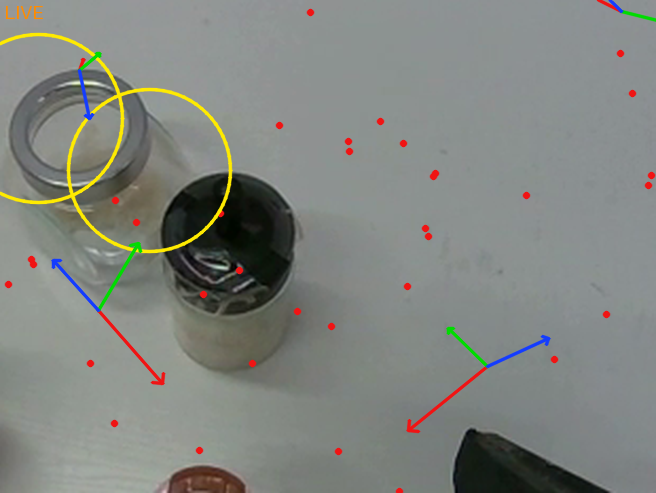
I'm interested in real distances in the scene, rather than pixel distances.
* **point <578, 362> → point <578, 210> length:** 0.096 m.
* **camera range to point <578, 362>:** 0.479 m.
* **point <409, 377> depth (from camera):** 0.465 m.
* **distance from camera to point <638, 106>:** 0.560 m.
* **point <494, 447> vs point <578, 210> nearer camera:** Point <494, 447>.
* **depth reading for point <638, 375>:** 0.479 m.
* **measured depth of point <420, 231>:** 0.506 m.
